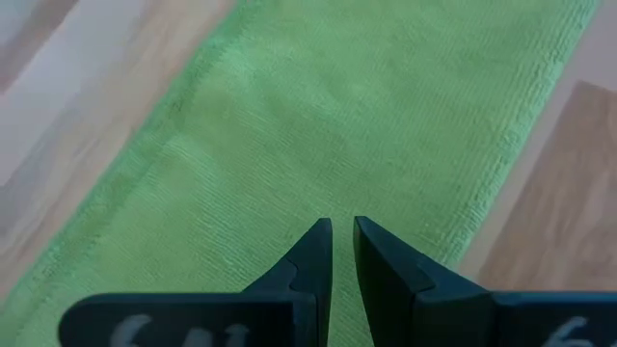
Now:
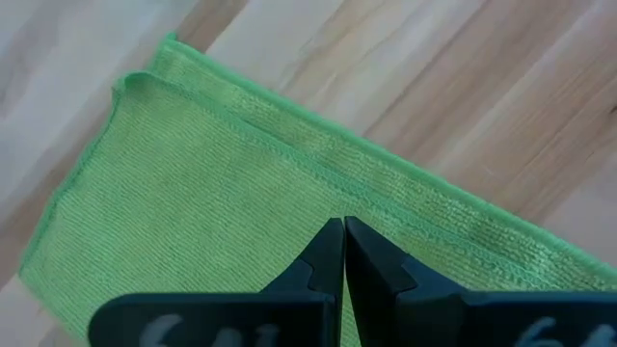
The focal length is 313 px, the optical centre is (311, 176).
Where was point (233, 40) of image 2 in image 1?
[83, 14]
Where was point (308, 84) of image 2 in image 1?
[149, 32]
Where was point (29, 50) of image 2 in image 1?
out of view
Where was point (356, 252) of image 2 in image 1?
on the gripper
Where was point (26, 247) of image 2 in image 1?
out of view
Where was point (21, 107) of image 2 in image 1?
out of view
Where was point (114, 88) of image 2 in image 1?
out of view
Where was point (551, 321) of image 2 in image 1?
on the gripper
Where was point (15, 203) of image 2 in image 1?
out of view
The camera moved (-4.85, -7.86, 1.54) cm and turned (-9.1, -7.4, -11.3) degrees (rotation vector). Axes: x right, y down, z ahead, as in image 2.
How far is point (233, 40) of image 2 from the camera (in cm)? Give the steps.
In image 1: (83, 14)
Lens distortion: small
Corrected for the turn = (83, 14) rotated by (9.1, 7.4, 11.3) degrees = (160, -80)
Parallax in y = -80 - 40 = -120 px
Pixels from centre = -80 - 176 = -256 px
Depth = (focal length × move down - pixels from centre × move ahead) / parallax = (313 × (-7.86) - (-256) × 1.54) / (-120) = (-2460.18 - (-394.24)) / (-120) = -2065.94 / (-120) = 17.2 cm
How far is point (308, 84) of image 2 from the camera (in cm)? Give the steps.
In image 1: (149, 32)
Lens distortion: small
Corrected for the turn = (149, 32) rotated by (9.1, 7.4, 11.3) degrees = (221, -51)
Parallax in y = -51 - 84 = -135 px
Pixels from centre = -51 - 176 = -227 px
Depth = (focal length × move down - pixels from centre × move ahead) / parallax = (313 × (-7.86) - (-227) × 1.54) / (-135) = (-2460.18 - (-349.58)) / (-135) = -2110.6 / (-135) = 15.6 cm
